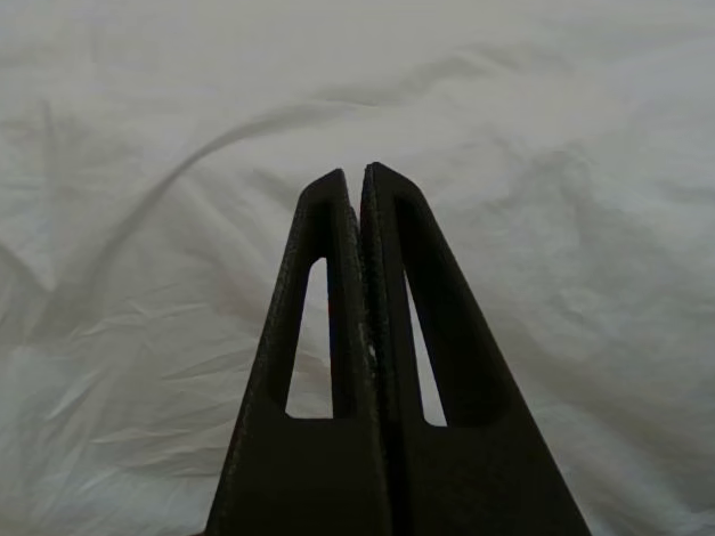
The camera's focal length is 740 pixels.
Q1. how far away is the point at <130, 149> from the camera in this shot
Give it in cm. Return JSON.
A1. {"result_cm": 41}

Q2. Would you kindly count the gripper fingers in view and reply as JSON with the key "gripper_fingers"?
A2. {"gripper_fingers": 2}

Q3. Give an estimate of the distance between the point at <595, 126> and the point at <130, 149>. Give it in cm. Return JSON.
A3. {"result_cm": 27}

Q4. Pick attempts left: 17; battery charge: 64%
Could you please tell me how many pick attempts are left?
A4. There are 17 pick attempts left.

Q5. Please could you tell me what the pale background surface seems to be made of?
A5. Thin, wrinkled fabric

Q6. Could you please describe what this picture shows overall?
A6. The dark fingers of a gripper reach up from the bottom of the view, with their tips nearly together. Behind them is a pale, wrinkled cloth that fills the background in dim light. No other objects are plainly visible on it.

